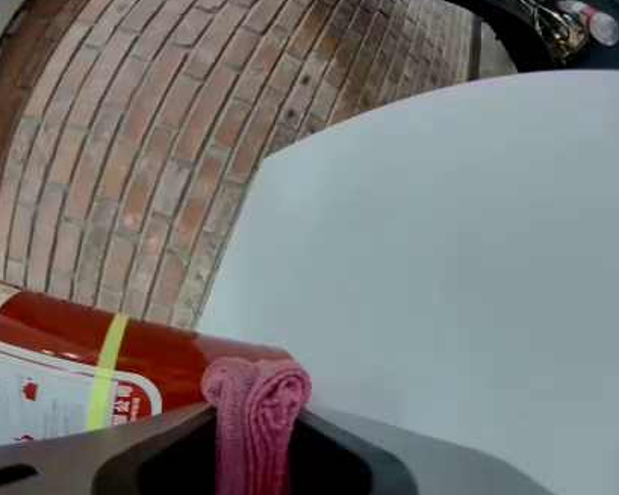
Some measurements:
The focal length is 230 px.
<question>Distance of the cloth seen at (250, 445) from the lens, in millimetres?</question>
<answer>64 mm</answer>
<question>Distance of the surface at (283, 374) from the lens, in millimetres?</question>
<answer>82 mm</answer>
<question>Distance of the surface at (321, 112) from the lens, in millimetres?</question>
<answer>567 mm</answer>
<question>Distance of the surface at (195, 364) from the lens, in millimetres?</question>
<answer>119 mm</answer>
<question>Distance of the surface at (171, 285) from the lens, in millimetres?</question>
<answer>440 mm</answer>
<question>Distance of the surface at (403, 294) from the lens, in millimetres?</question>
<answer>146 mm</answer>
